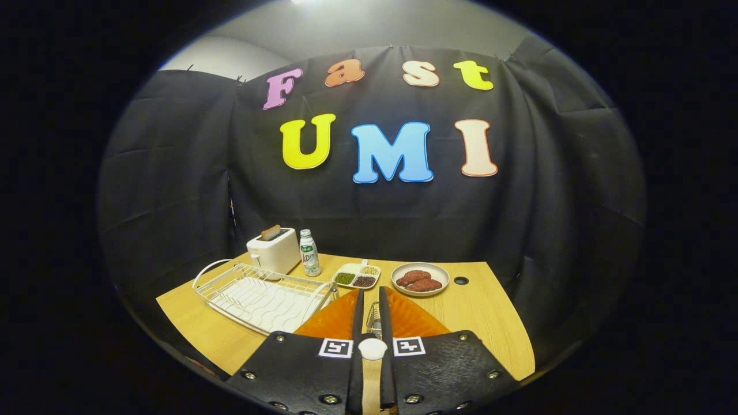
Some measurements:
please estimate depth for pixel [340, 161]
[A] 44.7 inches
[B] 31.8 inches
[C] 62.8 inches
B
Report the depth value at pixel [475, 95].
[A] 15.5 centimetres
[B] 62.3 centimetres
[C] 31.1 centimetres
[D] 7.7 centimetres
B
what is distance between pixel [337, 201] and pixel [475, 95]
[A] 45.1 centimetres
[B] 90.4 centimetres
B
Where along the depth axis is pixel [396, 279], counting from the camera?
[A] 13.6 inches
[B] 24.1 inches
B
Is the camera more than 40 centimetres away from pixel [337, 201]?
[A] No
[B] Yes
B
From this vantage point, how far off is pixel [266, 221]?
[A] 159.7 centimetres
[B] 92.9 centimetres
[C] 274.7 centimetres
B
